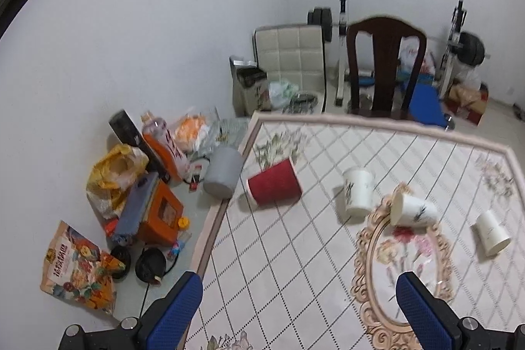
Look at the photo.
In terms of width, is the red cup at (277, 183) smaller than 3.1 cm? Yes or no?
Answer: no
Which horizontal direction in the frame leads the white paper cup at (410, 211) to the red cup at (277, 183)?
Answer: left
